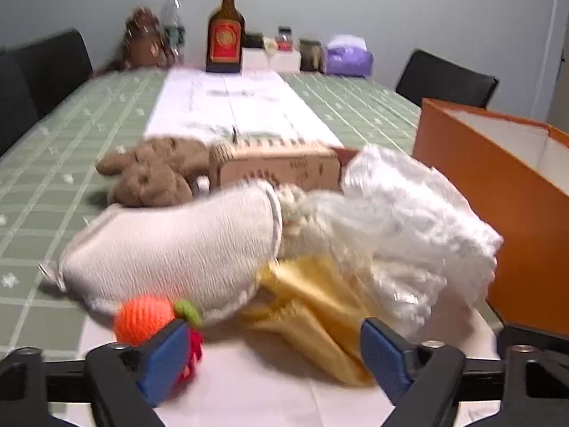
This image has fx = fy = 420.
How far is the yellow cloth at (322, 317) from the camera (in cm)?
25.5
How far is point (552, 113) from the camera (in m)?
2.40
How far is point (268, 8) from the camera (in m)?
1.11
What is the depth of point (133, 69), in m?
1.03
